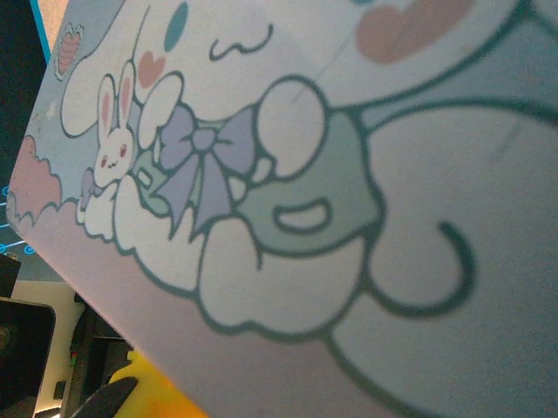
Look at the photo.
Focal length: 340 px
**Question:** What's the depth to the spot at pixel (30, 41)?
A. 506 millimeters
B. 1092 millimeters
C. 743 millimeters
D. 344 millimeters
**Answer:** A.

**Question:** Depth estimate for the spot at pixel (28, 375), please.
A. 260 millimeters
B. 81 millimeters
C. 119 millimeters
D. 176 millimeters
**Answer:** C.

**Question:** Which has the larger depth value, the spot at pixel (44, 39) or the spot at pixel (4, 297)?
A. the spot at pixel (44, 39)
B. the spot at pixel (4, 297)
**Answer:** A.

**Question:** between the spot at pixel (18, 364) and the spot at pixel (105, 354) which is further from camera
A. the spot at pixel (105, 354)
B. the spot at pixel (18, 364)
**Answer:** A.

**Question:** From the camera, how far is the spot at pixel (15, 402)?
A. 115 millimeters
B. 211 millimeters
**Answer:** A.

**Question:** Measure the spot at pixel (30, 41) to the spot at pixel (18, 364), straight line.
A. 320 millimeters
B. 573 millimeters
C. 1024 millimeters
D. 179 millimeters
**Answer:** B.

